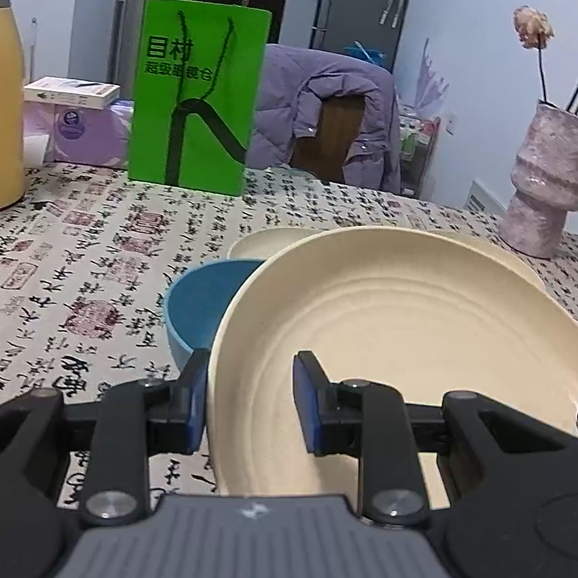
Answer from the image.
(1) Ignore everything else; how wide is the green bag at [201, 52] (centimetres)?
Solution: about 17.8 centimeters
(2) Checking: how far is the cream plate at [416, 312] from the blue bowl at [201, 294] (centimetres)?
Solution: about 21.9 centimeters
